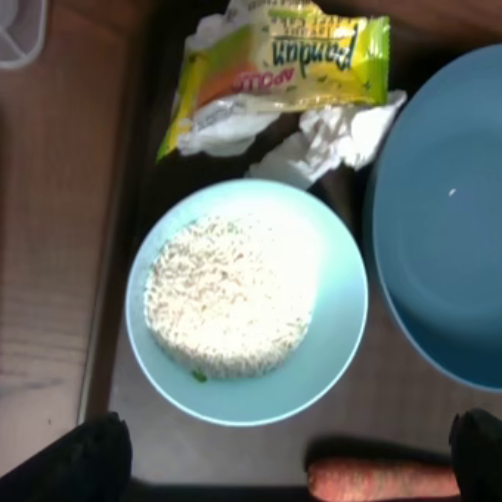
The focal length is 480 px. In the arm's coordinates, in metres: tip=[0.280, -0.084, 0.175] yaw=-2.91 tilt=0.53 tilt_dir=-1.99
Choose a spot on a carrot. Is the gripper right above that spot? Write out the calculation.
Carrot: pixel (347, 480)
Going straight down, the gripper lands at: (179, 318)
Offset right in the picture ≈ 0.098 m
Offset up in the picture ≈ -0.100 m
Picture right, in the arm's axes = (cos(yaw), sin(yaw)) = (cos(-2.91), sin(-2.91)) = (-0.973, -0.230)
Picture up, in the arm's axes = (-sin(yaw), cos(yaw)) = (0.230, -0.973)
Move = offset right * picture right + offset up * picture up = 0.098 * (-0.973, -0.230) + (-0.100) * (0.230, -0.973) = (-0.118, 0.075) m
Target = tip + move = (0.280, -0.084) + (-0.118, 0.075) = (0.162, -0.009) m
Distance to move = sqrt((-0.118)^2 + 0.075^2) = 0.140 m
Lined up (within 0.02 m)? 0.140 >= 0.02, so no
